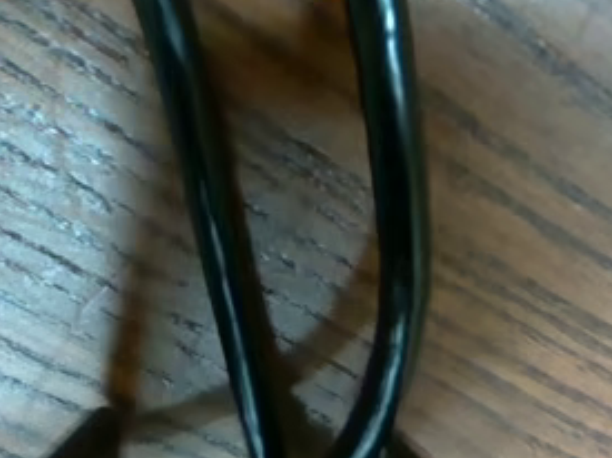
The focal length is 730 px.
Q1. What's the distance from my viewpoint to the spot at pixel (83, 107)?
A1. That's 0.068 m.

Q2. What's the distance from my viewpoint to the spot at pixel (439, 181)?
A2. That's 0.073 m.

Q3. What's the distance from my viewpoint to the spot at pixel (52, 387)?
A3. That's 0.093 m.

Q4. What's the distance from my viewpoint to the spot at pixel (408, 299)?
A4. That's 0.075 m.

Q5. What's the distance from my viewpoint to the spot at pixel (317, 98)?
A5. That's 0.068 m.

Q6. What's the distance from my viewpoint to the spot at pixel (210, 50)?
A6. That's 0.065 m.

